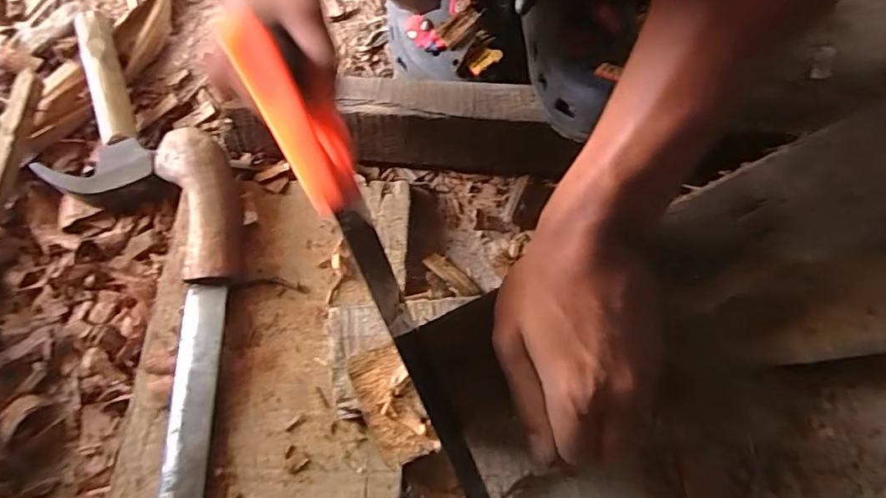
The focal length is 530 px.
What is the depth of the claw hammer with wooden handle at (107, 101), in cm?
49.2
